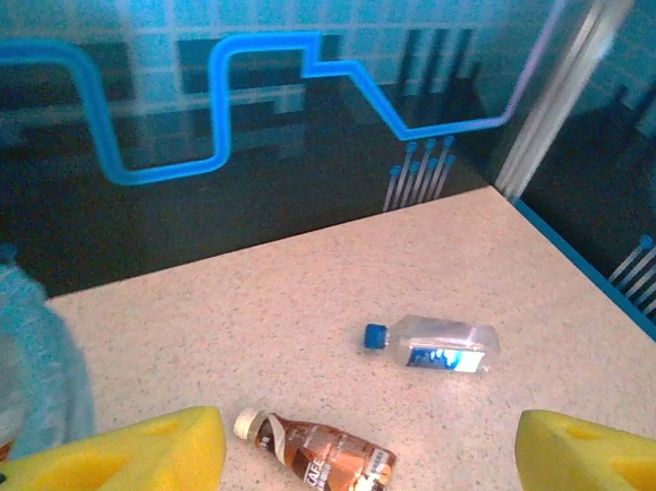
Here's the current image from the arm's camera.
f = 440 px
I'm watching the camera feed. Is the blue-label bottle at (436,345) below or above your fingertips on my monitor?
above
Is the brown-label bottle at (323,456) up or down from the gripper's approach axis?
down
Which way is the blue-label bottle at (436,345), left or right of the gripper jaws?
right
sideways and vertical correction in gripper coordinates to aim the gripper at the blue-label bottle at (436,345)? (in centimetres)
8.0 centimetres to the right and 24.2 centimetres down
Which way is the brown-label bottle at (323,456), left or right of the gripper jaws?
left
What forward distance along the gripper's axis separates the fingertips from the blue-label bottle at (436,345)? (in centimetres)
35.7 centimetres
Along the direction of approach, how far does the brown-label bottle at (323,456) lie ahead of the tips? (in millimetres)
219 millimetres
